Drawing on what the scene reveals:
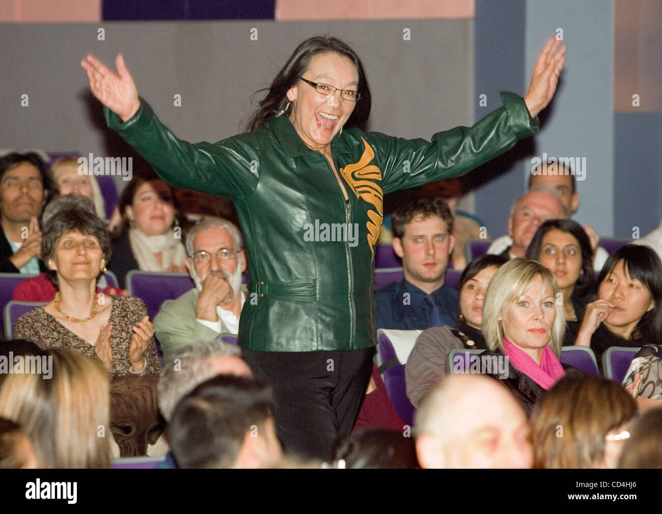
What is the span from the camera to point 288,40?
5.77m

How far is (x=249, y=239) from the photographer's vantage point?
217 cm

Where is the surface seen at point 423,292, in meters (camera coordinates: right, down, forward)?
(0.40, 0.15, 3.71)

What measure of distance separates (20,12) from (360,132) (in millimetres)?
4339

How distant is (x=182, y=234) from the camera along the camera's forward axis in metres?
4.32

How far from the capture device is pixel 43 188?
4297 millimetres

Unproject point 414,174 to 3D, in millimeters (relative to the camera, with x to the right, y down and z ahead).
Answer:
(232, -230, 2395)

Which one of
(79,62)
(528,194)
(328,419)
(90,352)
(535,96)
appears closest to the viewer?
(328,419)

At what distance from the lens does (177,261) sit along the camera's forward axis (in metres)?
4.32

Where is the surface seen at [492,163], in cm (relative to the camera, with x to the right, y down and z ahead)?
(95, -55, 507)

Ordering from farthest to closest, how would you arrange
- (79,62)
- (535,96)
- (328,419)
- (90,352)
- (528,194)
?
(79,62), (528,194), (90,352), (535,96), (328,419)

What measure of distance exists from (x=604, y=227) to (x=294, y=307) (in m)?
3.07

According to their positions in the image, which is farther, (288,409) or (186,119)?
(186,119)

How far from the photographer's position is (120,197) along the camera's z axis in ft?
14.1

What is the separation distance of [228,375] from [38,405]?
1.40 feet

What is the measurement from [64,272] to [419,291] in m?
1.46

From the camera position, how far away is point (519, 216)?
418 centimetres

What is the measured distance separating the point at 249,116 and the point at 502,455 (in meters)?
1.62

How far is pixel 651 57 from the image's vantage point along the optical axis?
17.3 ft

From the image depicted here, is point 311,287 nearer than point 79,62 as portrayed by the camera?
Yes

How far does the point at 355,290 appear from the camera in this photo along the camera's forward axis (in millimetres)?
2158

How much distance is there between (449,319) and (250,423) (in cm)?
225
